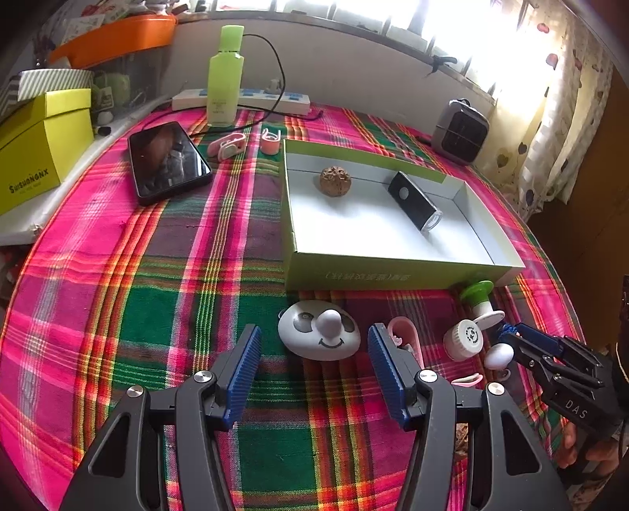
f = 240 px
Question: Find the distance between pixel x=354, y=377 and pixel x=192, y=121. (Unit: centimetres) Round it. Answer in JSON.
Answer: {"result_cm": 39}

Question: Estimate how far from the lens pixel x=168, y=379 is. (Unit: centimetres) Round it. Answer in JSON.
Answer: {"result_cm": 10}

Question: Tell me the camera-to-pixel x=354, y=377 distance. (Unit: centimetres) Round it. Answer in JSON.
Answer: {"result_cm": 13}

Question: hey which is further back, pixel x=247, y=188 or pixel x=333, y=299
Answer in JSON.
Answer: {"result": "pixel x=247, y=188"}

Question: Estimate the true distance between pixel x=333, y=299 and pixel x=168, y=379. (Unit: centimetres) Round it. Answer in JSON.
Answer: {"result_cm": 11}

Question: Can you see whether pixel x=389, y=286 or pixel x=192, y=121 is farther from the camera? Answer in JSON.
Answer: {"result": "pixel x=192, y=121"}

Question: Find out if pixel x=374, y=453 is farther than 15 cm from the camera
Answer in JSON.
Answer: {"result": false}

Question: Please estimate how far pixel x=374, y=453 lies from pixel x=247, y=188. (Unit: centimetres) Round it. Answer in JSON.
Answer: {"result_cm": 22}

